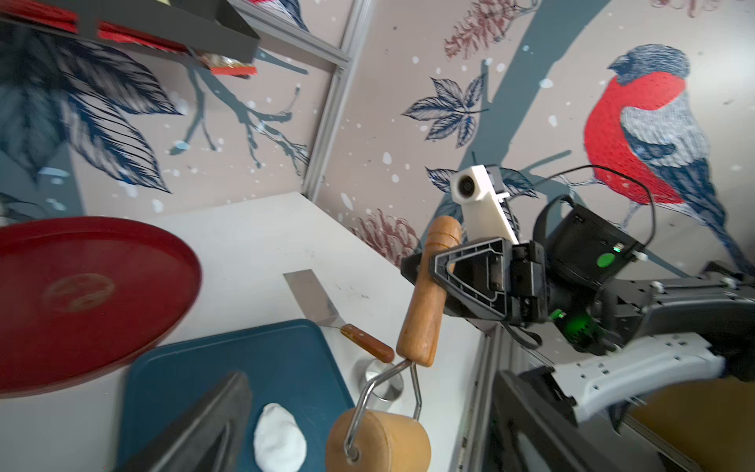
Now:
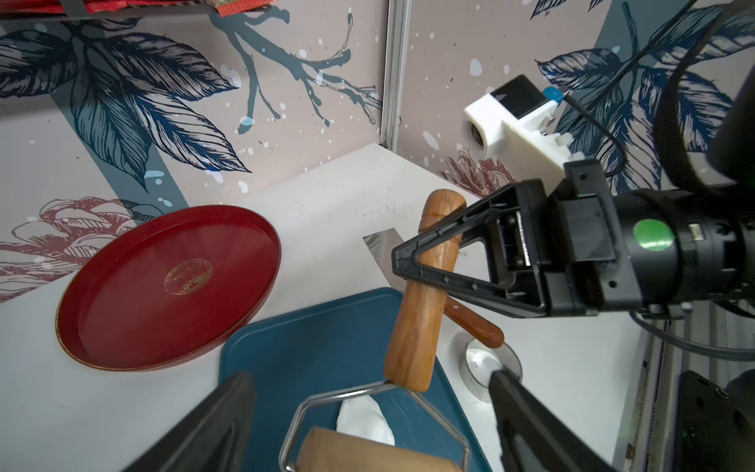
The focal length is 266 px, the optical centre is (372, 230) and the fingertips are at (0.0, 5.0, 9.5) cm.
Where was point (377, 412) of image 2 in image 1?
[291, 421]
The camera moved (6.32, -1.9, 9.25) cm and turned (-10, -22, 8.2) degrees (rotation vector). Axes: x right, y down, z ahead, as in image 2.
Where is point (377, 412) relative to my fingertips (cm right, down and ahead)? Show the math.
In image 1: (291, 421)
Lens distortion: small
With the camera's turn undone = (291, 421) rotated by (10, 22, -8.2) degrees = (420, 356)
Disparity in y = 356 - 412 = -56 px
Pixels from centre = 356 - 230 = 126 px
Depth = (focal length * move down - pixels from centre * move ahead) / disparity = (266 * (-1.9) - 126 * 9.25) / (-56) = (-505.4 - 1165.5) / (-56) = -1670.9 / (-56) = 29.8 cm
Right of the camera ≈ 0.5 cm
Down from the camera ≈ 19.2 cm
From the fingertips = (right, down, depth) - fingertips = (0.5, 19.2, 29.8) - (0.0, 5.0, 9.5) = (0.5, 14.2, 20.3) cm
Would the fingertips close on that exact spot? no
